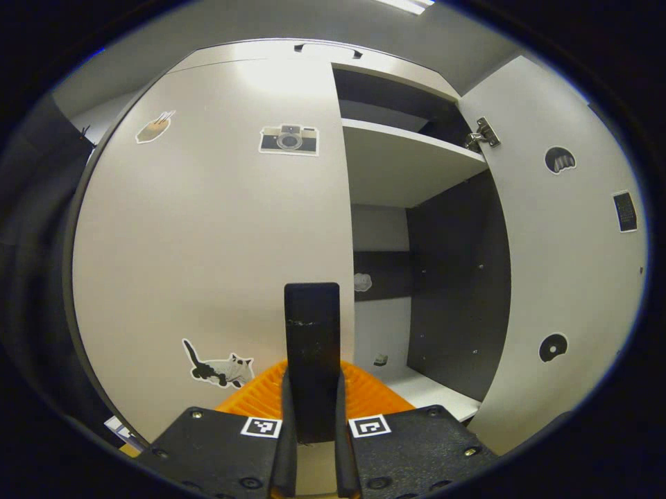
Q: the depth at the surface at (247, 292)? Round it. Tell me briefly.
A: Around 14 centimeters.
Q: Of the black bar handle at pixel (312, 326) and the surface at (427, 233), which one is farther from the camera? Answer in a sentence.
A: The surface at (427, 233) is the more distant one.
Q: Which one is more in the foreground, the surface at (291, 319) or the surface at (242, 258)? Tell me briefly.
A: Going with the surface at (291, 319).
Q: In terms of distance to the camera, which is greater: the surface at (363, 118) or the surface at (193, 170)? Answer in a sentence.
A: I think the surface at (363, 118).
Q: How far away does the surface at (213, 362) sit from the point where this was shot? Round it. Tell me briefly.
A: Around 12 centimeters.
